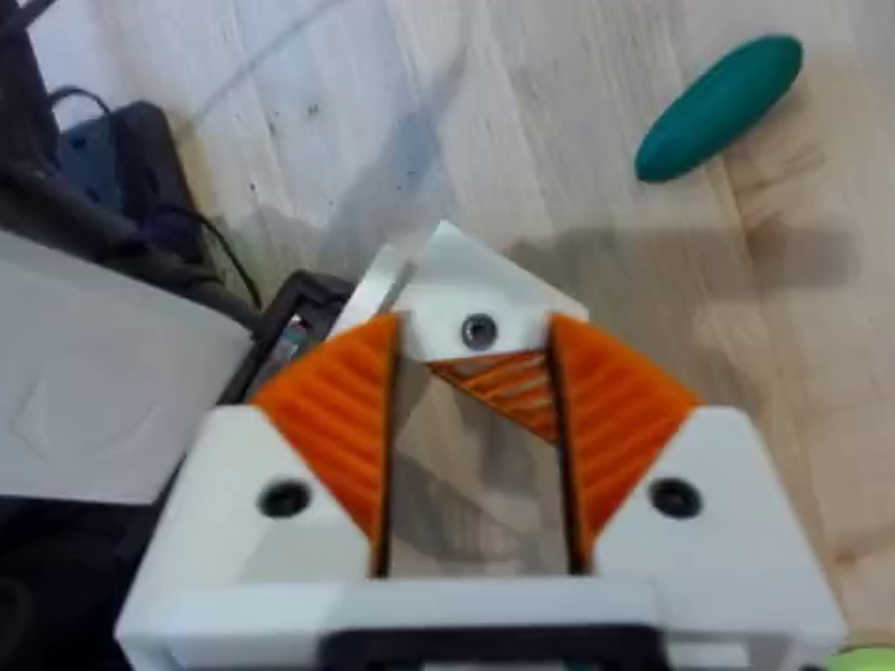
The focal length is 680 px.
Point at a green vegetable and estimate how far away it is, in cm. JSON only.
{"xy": [739, 90], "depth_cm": 31.5}
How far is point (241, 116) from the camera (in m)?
0.40
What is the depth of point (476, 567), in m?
0.40
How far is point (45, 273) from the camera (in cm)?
15.6
